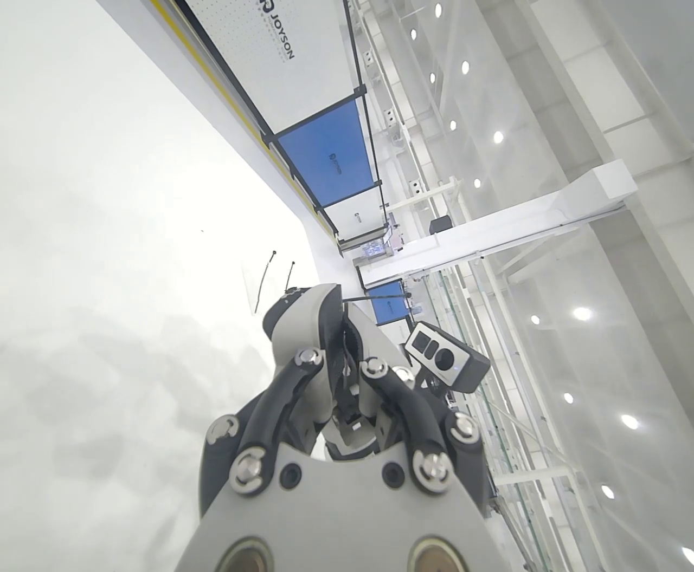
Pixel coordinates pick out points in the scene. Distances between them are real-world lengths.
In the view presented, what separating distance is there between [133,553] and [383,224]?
384.4 centimetres

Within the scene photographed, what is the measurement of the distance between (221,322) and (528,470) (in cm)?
646.1

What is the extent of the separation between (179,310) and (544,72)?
15.027ft

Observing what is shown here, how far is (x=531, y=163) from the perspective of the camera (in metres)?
3.332

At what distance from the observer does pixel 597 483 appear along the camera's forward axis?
3.577 metres

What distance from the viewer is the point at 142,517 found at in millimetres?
157

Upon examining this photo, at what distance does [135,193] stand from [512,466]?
6.662 m

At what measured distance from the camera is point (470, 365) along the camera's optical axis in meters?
0.182

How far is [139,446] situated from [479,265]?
5762 mm

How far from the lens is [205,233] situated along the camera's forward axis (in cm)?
30.3

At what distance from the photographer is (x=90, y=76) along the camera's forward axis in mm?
207

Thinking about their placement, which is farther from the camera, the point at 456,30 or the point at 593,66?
the point at 456,30

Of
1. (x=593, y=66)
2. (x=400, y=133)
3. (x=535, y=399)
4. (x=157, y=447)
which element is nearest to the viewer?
(x=157, y=447)

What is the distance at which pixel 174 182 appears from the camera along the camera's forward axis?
0.902 ft

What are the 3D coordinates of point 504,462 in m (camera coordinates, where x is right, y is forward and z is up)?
(3.268, 4.883, -3.225)

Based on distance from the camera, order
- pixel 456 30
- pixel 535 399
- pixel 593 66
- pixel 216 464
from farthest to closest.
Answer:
pixel 535 399, pixel 456 30, pixel 593 66, pixel 216 464

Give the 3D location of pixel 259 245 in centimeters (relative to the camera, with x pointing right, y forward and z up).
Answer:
(-14.6, 42.7, 10.0)

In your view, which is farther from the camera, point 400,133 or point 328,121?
point 400,133

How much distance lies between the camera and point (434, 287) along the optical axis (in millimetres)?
5479

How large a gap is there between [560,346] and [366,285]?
3185mm

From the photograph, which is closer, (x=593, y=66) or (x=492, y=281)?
(x=593, y=66)

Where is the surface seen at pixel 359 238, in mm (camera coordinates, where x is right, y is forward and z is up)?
(271, 3828, 1005)

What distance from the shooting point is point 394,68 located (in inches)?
200.61
